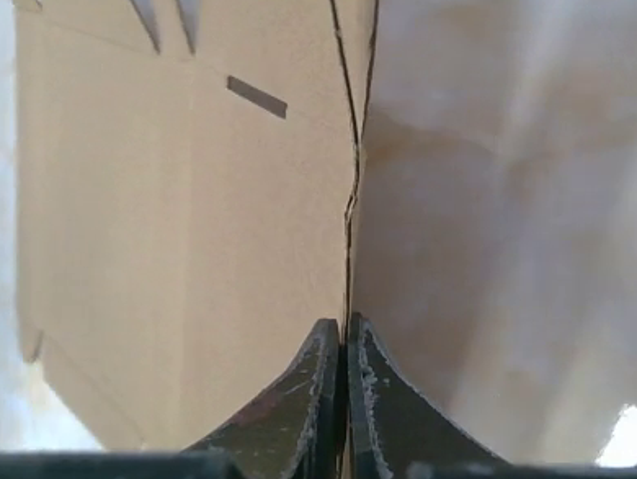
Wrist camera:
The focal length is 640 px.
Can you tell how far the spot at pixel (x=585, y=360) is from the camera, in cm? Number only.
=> 16.9
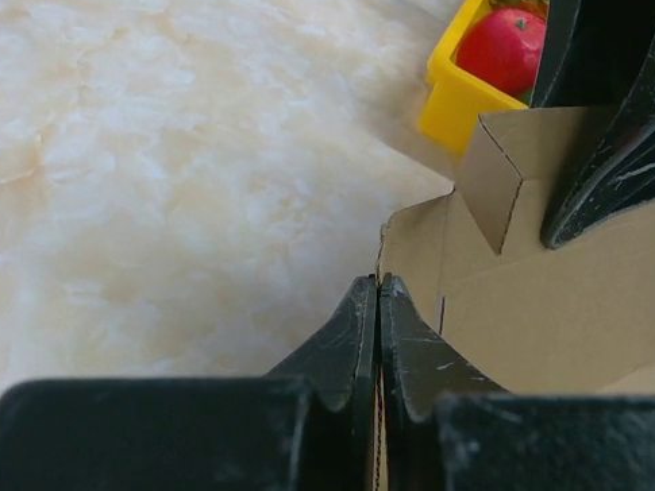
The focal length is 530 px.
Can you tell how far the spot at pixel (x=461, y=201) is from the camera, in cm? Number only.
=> 19.6
